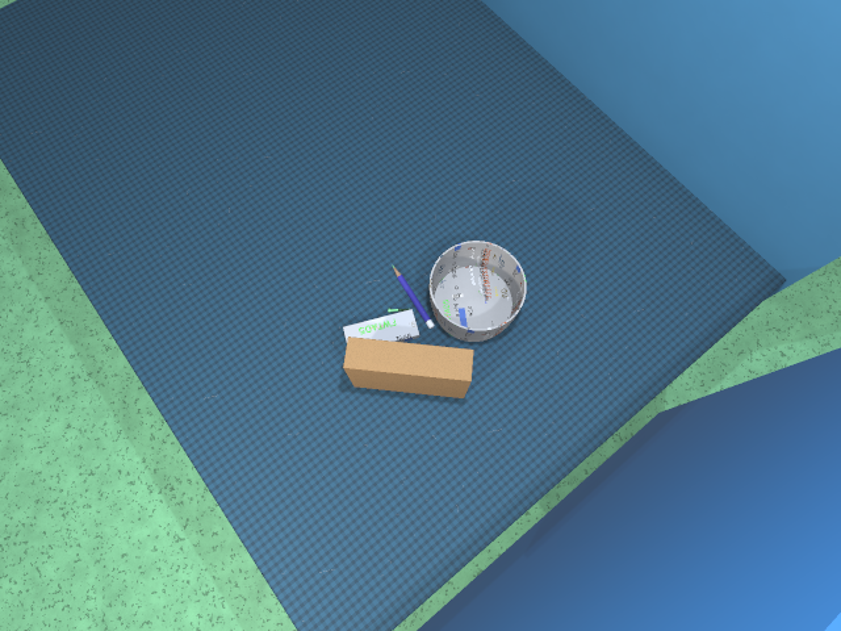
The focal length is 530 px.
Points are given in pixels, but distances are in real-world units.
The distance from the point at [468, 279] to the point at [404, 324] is 13.3 centimetres.
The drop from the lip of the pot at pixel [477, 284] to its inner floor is 7.6 centimetres.
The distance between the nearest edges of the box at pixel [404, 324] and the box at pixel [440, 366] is 1.0 centimetres.
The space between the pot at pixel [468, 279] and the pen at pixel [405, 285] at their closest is 0.8 centimetres.
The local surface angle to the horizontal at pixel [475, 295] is 0°.
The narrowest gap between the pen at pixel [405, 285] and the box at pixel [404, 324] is 0.8 centimetres.
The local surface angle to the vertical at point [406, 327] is 90°.
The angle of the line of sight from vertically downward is 19°.
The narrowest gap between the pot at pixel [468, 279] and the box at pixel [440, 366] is 4.2 centimetres.
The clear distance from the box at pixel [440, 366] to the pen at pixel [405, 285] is 6.2 centimetres.
